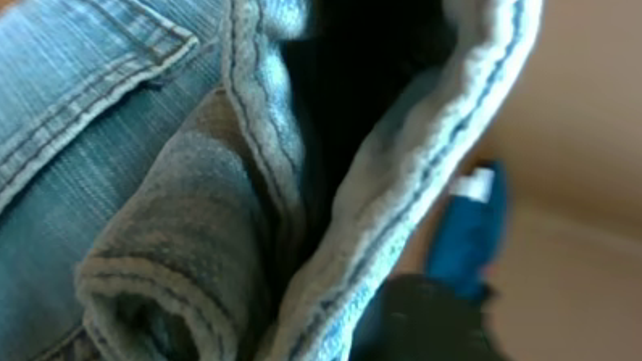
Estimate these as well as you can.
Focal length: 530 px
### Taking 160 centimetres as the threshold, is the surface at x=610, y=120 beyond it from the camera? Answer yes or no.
no

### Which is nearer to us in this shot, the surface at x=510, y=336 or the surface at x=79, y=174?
the surface at x=79, y=174

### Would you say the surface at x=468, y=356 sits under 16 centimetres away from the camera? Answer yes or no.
no

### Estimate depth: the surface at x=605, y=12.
approximately 52.9 centimetres

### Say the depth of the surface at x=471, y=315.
approximately 22.3 centimetres

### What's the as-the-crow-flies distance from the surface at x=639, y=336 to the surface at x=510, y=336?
approximately 18.8 centimetres

